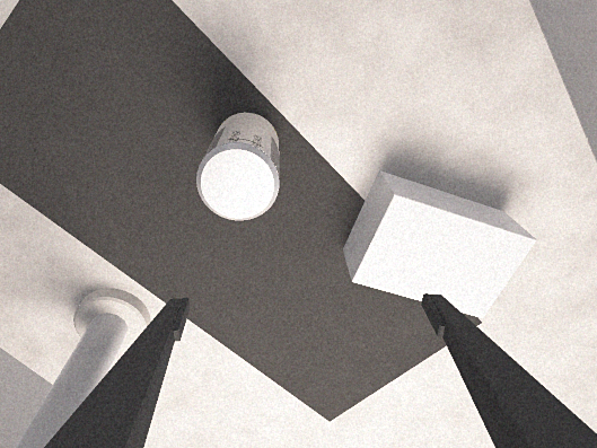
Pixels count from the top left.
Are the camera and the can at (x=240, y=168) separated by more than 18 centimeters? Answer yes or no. yes
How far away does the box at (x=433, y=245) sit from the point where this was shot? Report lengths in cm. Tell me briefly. About 42.3 centimeters.
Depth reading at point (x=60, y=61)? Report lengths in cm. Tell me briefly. It's about 39.6 centimeters away.
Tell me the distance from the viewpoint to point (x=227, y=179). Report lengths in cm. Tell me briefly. The depth is 32.7 centimeters.
